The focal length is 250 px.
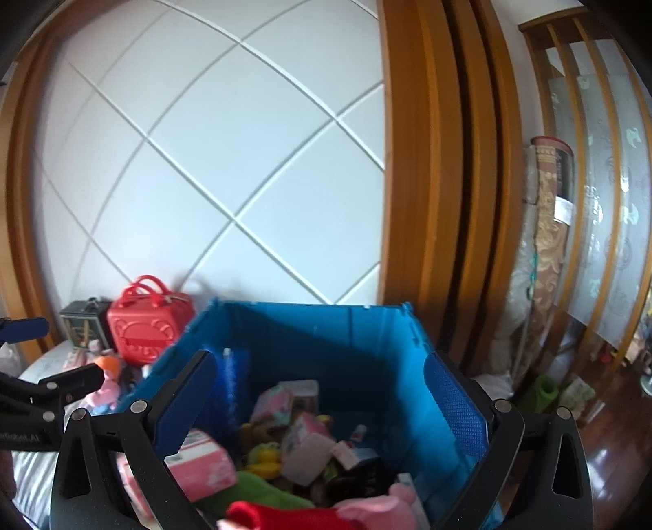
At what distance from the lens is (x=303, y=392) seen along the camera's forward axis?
0.49 m

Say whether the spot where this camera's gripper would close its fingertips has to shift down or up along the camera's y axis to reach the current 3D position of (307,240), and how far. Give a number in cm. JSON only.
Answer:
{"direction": "up", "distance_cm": 14.4}

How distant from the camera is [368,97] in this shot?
597mm

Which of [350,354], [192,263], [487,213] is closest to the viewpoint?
[350,354]

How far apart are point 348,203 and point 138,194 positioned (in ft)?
2.18

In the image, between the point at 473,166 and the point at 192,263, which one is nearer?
the point at 473,166

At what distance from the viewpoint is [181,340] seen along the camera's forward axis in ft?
1.12

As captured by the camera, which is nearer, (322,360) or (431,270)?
(322,360)

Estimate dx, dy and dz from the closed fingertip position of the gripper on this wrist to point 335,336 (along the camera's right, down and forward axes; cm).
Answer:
(2.5, 8.1, 36.9)

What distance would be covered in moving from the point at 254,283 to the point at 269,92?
1.909 feet

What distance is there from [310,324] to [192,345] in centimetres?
23.1

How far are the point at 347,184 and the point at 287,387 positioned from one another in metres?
0.56

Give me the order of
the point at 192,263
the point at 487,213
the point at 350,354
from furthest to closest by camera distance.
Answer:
the point at 192,263 > the point at 487,213 > the point at 350,354

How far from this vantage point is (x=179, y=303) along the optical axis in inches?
24.40

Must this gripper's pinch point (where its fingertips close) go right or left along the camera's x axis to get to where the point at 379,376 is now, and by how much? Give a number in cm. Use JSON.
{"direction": "right", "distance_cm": 12.5}

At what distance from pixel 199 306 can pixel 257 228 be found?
327mm

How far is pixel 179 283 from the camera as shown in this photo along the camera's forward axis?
721mm

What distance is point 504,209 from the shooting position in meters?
0.62

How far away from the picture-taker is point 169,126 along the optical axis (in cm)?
55.0

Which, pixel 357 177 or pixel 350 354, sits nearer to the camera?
pixel 350 354

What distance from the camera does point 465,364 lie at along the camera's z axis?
832 mm

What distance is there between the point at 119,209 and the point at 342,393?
87.0cm

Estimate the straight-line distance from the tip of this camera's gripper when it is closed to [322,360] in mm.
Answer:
409

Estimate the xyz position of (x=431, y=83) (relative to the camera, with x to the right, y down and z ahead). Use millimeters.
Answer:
(294, -526, 483)

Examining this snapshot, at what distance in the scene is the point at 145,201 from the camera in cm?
61.6

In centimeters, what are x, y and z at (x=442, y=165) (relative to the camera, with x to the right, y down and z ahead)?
(30.7, -28.9, 54.8)

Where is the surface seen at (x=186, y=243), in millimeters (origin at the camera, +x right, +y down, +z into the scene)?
(-415, -104, 683)
